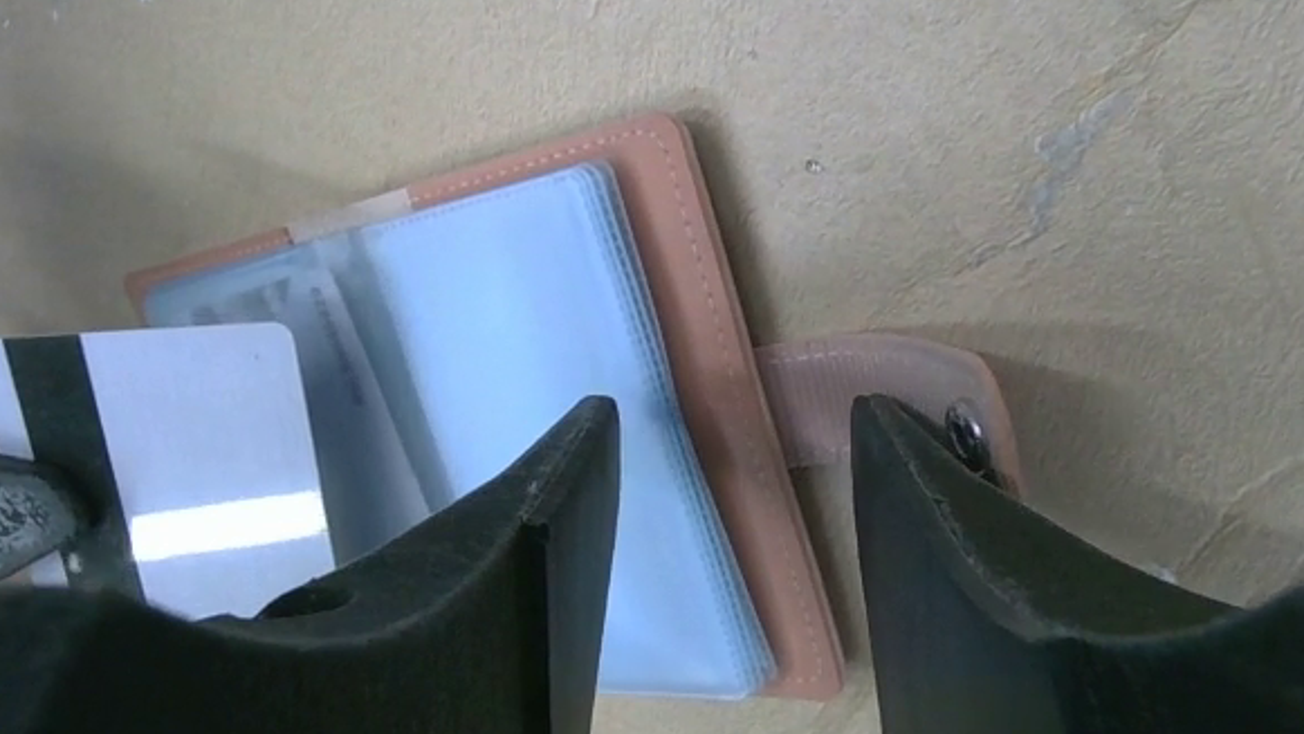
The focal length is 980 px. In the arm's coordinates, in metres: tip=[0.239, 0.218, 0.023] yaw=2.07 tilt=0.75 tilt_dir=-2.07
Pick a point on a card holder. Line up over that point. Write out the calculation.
Card holder: at (712, 333)
Going straight down, the gripper lands at: (759, 394)
Error right in the picture ≈ -0.008 m
Error up in the picture ≈ 0.009 m
Picture right, in the arm's axes = (cos(yaw), sin(yaw)) = (cos(2.07), sin(2.07)) = (-0.479, 0.878)
Picture up, in the arm's axes = (-sin(yaw), cos(yaw)) = (-0.878, -0.479)
Move = error right * picture right + error up * picture up = -0.008 * (-0.479, 0.878) + 0.009 * (-0.878, -0.479) = (-0.004, -0.011) m
New position = tip + move = (0.239, 0.218) + (-0.004, -0.011) = (0.235, 0.207) m
Length of the move = sqrt((-0.004)^2 + (-0.011)^2) = 0.012 m
Lined up before the move (within 0.02 m)? 0.012 < 0.02, so yes
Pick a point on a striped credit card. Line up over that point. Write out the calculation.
Striped credit card: at (187, 436)
Going straight down, the gripper lands at: (759, 394)
Error right in the picture ≈ -0.097 m
Error up in the picture ≈ -0.013 m
Picture right, in the arm's axes = (cos(yaw), sin(yaw)) = (cos(2.07), sin(2.07)) = (-0.479, 0.878)
Picture up, in the arm's axes = (-sin(yaw), cos(yaw)) = (-0.878, -0.479)
Move = error right * picture right + error up * picture up = -0.097 * (-0.479, 0.878) + (-0.013) * (-0.878, -0.479) = (0.058, -0.079) m
New position = tip + move = (0.239, 0.218) + (0.058, -0.079) = (0.297, 0.139) m
Length of the move = sqrt(0.058^2 + (-0.079)^2) = 0.098 m
Lined up before the move (within 0.02 m)? 0.098 >= 0.02, so no
